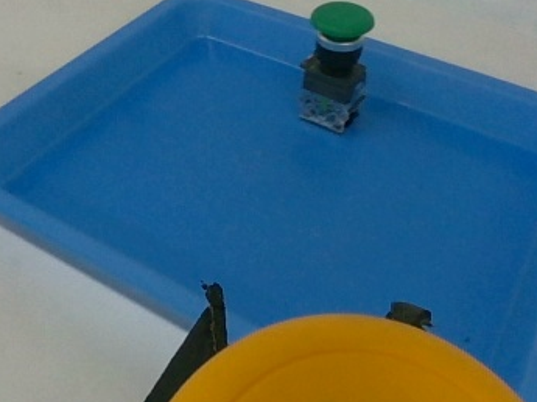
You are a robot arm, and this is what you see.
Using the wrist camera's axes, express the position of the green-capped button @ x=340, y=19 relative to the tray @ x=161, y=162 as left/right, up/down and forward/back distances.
4.3 in right, then 3.3 in up, then 0.7 in back

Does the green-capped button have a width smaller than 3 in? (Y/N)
Y

